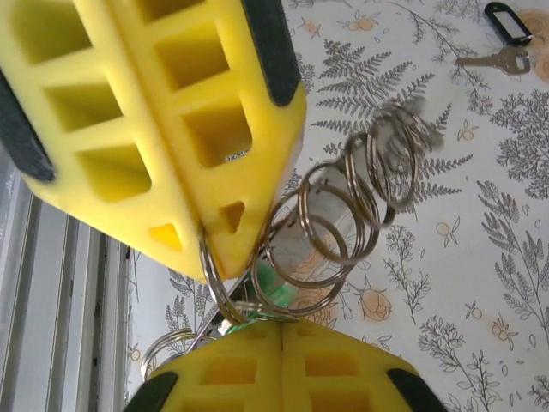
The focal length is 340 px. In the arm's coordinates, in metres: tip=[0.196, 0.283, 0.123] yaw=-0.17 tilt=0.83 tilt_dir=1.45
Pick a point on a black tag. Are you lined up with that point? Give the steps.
Black tag: pixel (508, 21)
Going straight down, the gripper lands at: (290, 338)
Gap right in the image ≈ 0.181 m
Gap up in the image ≈ 0.228 m
Image right, in the arm's axes = (cos(yaw), sin(yaw)) = (cos(-0.17), sin(-0.17)) = (0.986, -0.169)
Image up, in the arm's axes = (-sin(yaw), cos(yaw)) = (0.169, 0.986)
Move = gap right × image right + gap up × image up = 0.181 × (0.986, -0.169) + 0.228 × (0.169, 0.986) = (0.217, 0.194) m
Target = tip + move = (0.196, 0.283) + (0.217, 0.194) = (0.413, 0.477) m
Length of the move = √(0.217² + 0.194²) = 0.291 m
Lined up (within 0.02 m)? 0.291 ≥ 0.02, so no
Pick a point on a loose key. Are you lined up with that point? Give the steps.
Loose key: pixel (491, 61)
Going straight down, the gripper lands at: (290, 338)
Gap right in the image ≈ 0.161 m
Gap up in the image ≈ 0.192 m
Image right, in the arm's axes = (cos(yaw), sin(yaw)) = (cos(-0.17), sin(-0.17)) = (0.986, -0.169)
Image up, in the arm's axes = (-sin(yaw), cos(yaw)) = (0.169, 0.986)
Move = gap right × image right + gap up × image up = 0.161 × (0.986, -0.169) + 0.192 × (0.169, 0.986) = (0.191, 0.162) m
Target = tip + move = (0.196, 0.283) + (0.191, 0.162) = (0.387, 0.445) m
Length of the move = √(0.191² + 0.162²) = 0.250 m
Lined up (within 0.02 m)? 0.250 ≥ 0.02, so no
